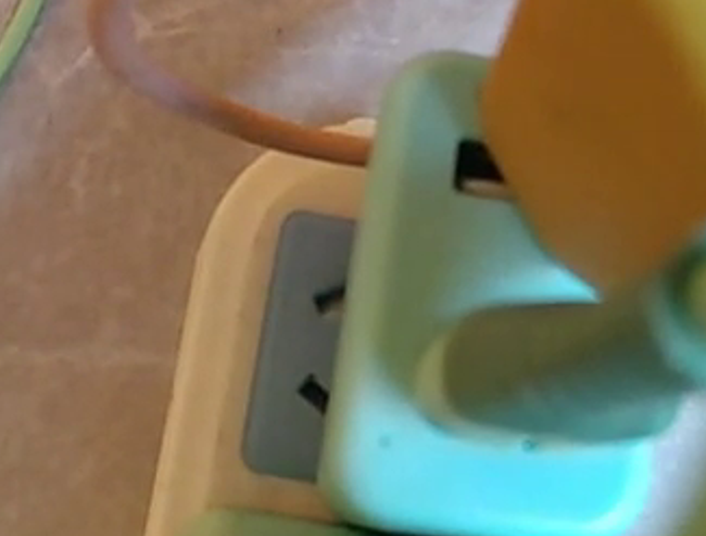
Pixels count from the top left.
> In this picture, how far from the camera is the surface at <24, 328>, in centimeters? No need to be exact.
about 13 cm
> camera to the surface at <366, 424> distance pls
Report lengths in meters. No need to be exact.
about 0.09 m
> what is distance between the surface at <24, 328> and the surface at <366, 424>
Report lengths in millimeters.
about 70 mm
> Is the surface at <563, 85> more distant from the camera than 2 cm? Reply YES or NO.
YES
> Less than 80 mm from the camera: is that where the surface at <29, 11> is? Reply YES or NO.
NO
